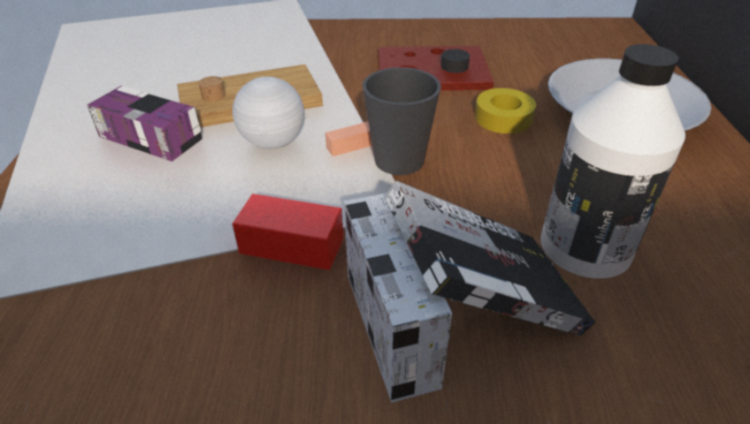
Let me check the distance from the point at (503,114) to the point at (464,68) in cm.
11.4 cm
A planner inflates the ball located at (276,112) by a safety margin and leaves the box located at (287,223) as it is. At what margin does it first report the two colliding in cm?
8.7 cm
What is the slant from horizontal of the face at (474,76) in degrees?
0 degrees
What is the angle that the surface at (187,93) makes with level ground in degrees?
0 degrees
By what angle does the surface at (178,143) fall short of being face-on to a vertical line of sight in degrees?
90 degrees
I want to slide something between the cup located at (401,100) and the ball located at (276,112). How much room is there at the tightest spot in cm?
6.5 cm
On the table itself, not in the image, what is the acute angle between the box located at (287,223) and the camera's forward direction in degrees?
76 degrees
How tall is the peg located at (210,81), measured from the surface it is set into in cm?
1.7 cm
